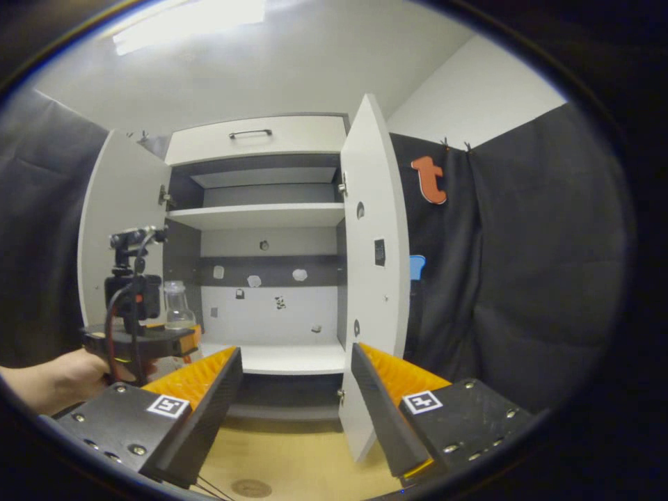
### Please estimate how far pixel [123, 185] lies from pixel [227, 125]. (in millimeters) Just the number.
375

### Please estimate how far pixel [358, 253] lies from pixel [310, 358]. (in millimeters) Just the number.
415

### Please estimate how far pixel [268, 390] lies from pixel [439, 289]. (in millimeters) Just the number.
908

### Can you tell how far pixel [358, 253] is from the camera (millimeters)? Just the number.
444

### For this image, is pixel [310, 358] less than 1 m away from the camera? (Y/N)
Y

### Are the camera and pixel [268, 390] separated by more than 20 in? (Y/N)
Y

